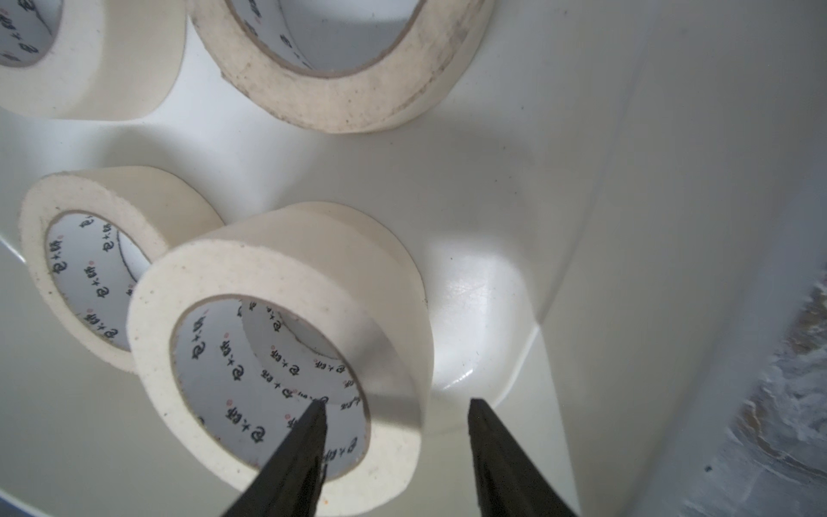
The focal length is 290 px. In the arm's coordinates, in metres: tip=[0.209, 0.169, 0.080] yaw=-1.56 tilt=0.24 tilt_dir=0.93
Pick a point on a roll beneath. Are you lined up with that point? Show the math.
Roll beneath: at (90, 56)
Going straight down, the gripper lands at: (402, 418)
Gap right in the image ≈ -0.137 m
Gap up in the image ≈ 0.111 m
Image right, in the arm's axes = (cos(yaw), sin(yaw)) = (cos(-1.56), sin(-1.56)) = (0.011, -1.000)
Image up, in the arm's axes = (-sin(yaw), cos(yaw)) = (1.000, 0.011)
Move = gap right × image right + gap up × image up = -0.137 × (0.011, -1.000) + 0.111 × (1.000, 0.011) = (0.109, 0.138) m
Target = tip + move = (0.209, 0.169) + (0.109, 0.138) = (0.318, 0.307) m
Length of the move = √(0.109² + 0.138²) = 0.176 m
Lined up (within 0.02 m)? 0.176 ≥ 0.02, so no
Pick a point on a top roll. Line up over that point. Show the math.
Top roll: at (366, 99)
Going straight down, the gripper lands at: (402, 418)
Gap right in the image ≈ -0.019 m
Gap up in the image ≈ 0.093 m
Image right, in the arm's axes = (cos(yaw), sin(yaw)) = (cos(-1.56), sin(-1.56)) = (0.011, -1.000)
Image up, in the arm's axes = (-sin(yaw), cos(yaw)) = (1.000, 0.011)
Move = gap right × image right + gap up × image up = -0.019 × (0.011, -1.000) + 0.093 × (1.000, 0.011) = (0.093, 0.020) m
Target = tip + move = (0.209, 0.169) + (0.093, 0.020) = (0.302, 0.189) m
Length of the move = √(0.093² + 0.020²) = 0.095 m
Lined up before the move (within 0.02 m)? 0.095 ≥ 0.02, so no
